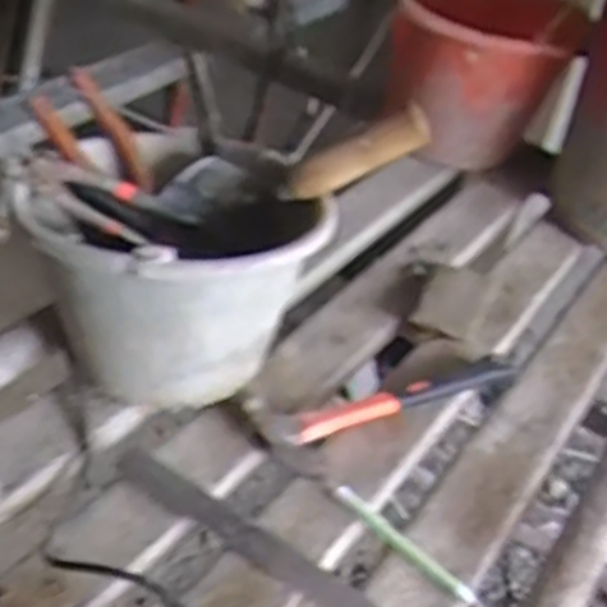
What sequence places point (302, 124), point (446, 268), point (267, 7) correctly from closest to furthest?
point (446, 268) → point (267, 7) → point (302, 124)

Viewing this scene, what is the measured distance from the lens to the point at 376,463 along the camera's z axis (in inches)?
29.22

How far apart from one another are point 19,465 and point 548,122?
3.794ft

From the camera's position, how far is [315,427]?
0.751 meters

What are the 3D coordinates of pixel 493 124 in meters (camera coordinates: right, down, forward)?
(0.238, -0.224, 1.157)

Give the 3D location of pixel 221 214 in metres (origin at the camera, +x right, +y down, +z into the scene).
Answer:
(-0.071, -0.078, 0.807)

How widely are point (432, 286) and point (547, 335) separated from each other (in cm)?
12.9

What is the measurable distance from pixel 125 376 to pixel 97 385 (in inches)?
1.38

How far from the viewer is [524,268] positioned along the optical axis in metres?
1.037

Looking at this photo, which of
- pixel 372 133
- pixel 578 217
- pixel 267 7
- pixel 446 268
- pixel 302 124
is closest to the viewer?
pixel 372 133

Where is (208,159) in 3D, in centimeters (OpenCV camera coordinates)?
(-8.2, -12.4, 80.0)

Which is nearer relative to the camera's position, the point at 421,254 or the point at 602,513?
the point at 602,513

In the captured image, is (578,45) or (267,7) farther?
(267,7)

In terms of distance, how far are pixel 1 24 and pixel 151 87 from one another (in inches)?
47.76

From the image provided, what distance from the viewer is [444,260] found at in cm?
102.8

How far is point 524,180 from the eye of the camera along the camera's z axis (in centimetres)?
127.2

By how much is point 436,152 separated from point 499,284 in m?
0.334

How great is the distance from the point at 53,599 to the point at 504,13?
88.5cm

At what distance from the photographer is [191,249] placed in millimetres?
781

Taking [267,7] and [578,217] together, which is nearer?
[578,217]

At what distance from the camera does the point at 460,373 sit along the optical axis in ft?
2.843

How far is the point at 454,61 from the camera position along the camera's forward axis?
1.143 metres

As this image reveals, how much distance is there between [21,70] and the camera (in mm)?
2384
